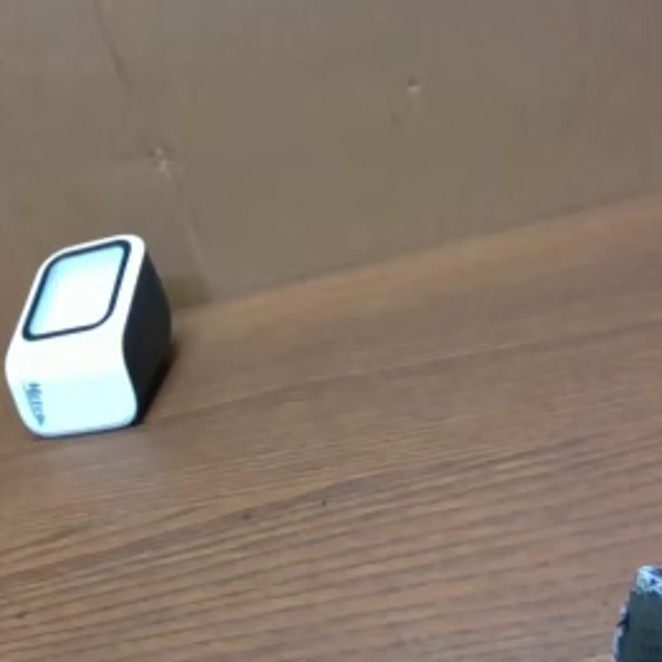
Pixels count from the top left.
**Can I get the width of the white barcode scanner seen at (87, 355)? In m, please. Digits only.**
0.110

